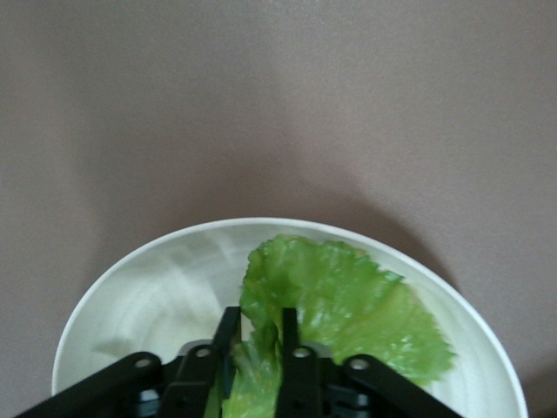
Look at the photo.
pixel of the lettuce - (348, 300)
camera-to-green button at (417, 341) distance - not in frame
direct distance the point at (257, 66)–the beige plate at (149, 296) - 120 millimetres
